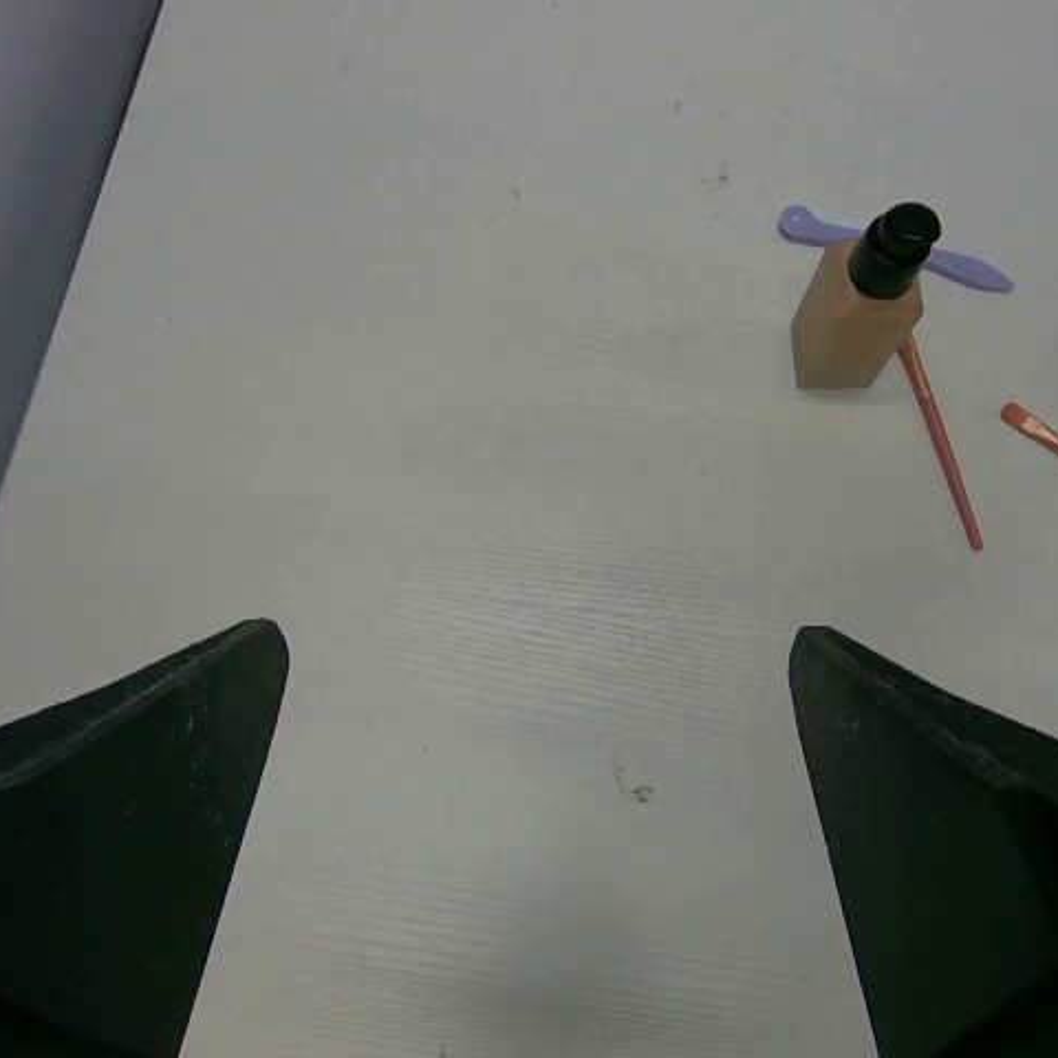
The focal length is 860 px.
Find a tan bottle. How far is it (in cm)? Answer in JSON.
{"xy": [858, 309], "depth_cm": 30.0}
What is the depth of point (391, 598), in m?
0.344
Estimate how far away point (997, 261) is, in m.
0.375
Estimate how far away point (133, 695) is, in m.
0.105
